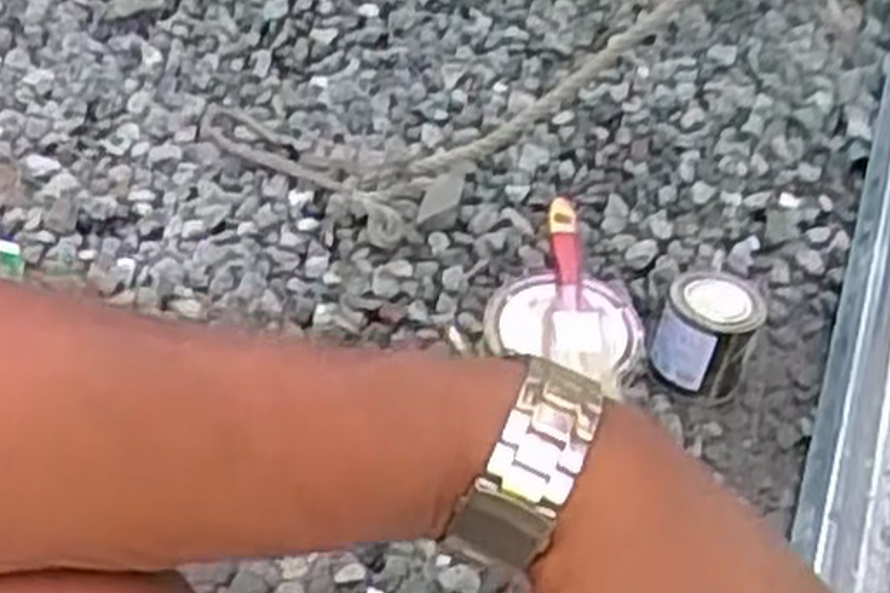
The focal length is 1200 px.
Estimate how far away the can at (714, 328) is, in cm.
92.4
